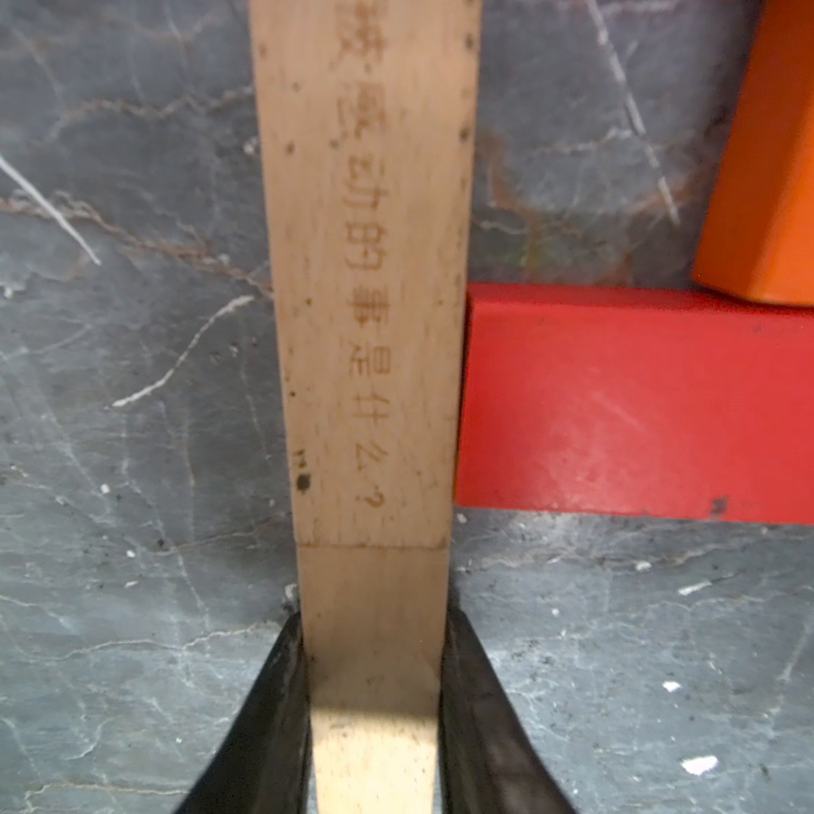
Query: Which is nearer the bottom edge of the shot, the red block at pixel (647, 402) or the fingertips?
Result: the fingertips
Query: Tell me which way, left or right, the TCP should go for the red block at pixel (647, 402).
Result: right
